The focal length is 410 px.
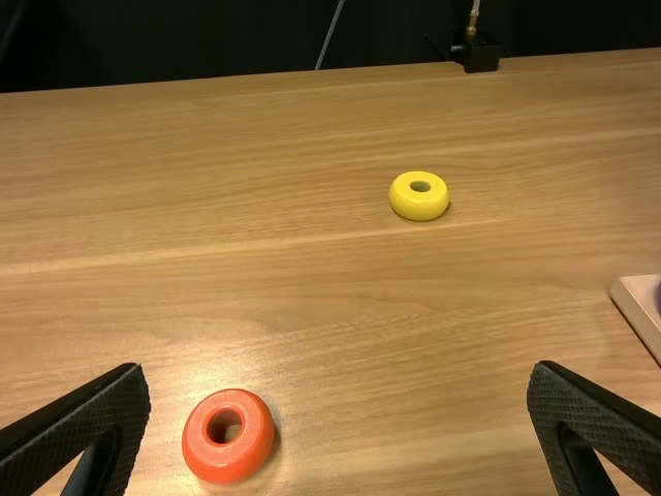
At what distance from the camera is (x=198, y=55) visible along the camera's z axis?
57.5 cm

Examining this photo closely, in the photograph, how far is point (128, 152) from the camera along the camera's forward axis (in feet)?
1.370

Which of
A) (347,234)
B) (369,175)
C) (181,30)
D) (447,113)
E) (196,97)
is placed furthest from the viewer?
(181,30)

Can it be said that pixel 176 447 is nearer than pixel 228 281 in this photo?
Yes

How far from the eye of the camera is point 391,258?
0.968 feet

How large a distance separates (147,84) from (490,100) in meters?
0.453

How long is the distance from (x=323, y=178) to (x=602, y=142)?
0.951 ft

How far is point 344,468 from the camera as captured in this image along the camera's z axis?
192mm

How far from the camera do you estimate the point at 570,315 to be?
25.4 centimetres

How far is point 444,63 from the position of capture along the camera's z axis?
1.894ft

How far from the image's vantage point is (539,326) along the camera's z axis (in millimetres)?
249

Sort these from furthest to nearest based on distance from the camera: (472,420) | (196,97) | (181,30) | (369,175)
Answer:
(181,30) → (196,97) → (369,175) → (472,420)

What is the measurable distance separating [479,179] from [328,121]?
18.3cm

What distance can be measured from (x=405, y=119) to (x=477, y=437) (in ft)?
1.143

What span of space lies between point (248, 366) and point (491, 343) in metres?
0.144

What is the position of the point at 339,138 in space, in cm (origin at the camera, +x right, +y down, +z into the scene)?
(0.5, -11.2, 42.5)

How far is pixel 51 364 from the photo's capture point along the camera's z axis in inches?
9.35

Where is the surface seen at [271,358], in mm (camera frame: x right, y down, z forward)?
(-37, 66, 237)

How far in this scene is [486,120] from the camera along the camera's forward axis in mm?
447

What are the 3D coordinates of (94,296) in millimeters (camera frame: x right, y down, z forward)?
(-165, 34, 276)

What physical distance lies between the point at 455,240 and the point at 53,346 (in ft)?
0.921

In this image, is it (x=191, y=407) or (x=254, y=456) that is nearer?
(x=254, y=456)

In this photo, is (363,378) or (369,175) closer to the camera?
(363,378)
